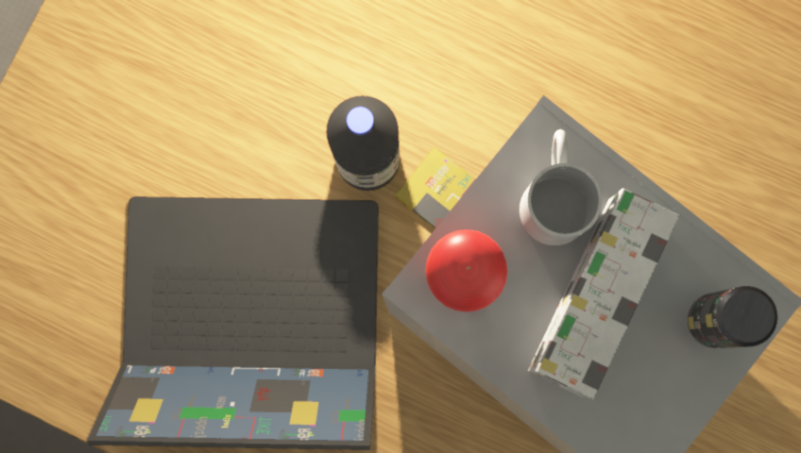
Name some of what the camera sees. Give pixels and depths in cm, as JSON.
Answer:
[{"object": "bottle", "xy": [365, 142], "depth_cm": 161.9}, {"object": "laptop", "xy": [247, 325], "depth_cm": 186.3}]

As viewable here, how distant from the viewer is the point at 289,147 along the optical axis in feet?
6.230

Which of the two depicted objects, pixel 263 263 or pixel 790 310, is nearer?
pixel 790 310

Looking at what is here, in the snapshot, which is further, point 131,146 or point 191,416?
point 131,146

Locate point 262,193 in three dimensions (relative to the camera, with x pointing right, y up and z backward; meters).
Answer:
(-0.190, 0.045, -1.893)

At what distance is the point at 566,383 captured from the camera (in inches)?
48.30

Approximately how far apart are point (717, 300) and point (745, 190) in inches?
28.22

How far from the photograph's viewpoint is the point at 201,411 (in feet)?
5.682

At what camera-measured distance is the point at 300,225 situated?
1876 mm

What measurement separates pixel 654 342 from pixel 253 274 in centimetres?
70.6

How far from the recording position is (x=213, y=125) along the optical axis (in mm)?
1903

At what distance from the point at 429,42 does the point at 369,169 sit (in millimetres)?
303

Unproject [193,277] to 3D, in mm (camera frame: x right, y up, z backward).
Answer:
(-281, -70, -1869)

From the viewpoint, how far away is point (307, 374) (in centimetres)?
183.3

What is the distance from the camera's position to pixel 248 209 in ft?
6.164

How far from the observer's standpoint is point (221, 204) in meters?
1.880

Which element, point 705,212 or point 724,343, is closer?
point 724,343

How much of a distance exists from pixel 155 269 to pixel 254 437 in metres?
0.320
